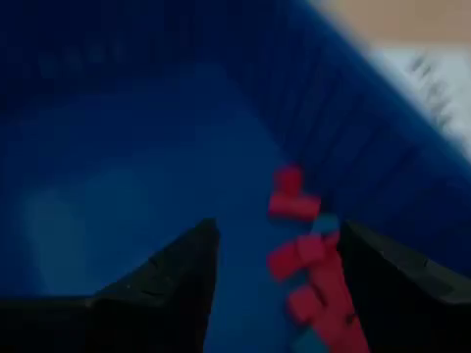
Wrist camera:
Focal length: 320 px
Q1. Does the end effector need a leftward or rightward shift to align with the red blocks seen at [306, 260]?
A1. I'd say right.

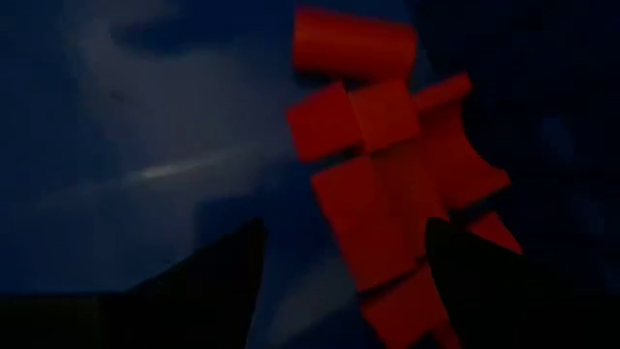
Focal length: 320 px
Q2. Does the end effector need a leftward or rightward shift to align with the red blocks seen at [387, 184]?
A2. I'd say right.

